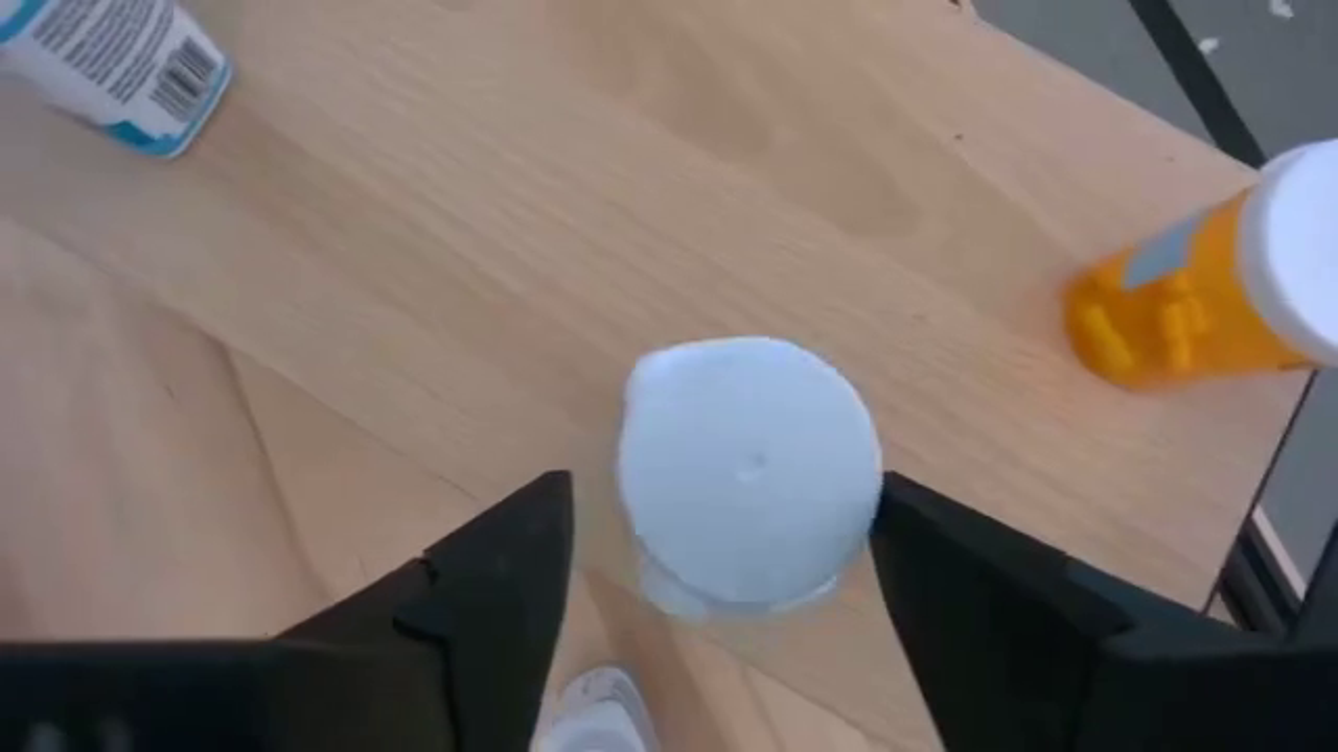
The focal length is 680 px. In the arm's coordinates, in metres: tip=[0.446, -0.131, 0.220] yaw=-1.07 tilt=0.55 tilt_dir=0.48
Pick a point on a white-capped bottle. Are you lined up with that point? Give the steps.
White-capped bottle: pixel (749, 473)
Spot straight below the gripper: (729, 494)
Gap right in the picture ≈ 0.002 m
Gap up in the picture ≈ 0.004 m
Picture right, in the arm's axes = (cos(yaw), sin(yaw)) = (cos(-1.07), sin(-1.07)) = (0.480, -0.877)
Picture up, in the arm's axes = (-sin(yaw), cos(yaw)) = (0.877, 0.480)
Move = gap right × picture right + gap up × picture up = 0.002 × (0.480, -0.877) + 0.004 × (0.877, 0.480) = (0.004, 0.000) m
Target = tip + move = (0.446, -0.131) + (0.004, 0.000) = (0.450, -0.131) m
Distance to move = √(0.004² + 0.000²) = 0.004 m
Lined up (within 0.02 m)? 0.004 < 0.02, so yes
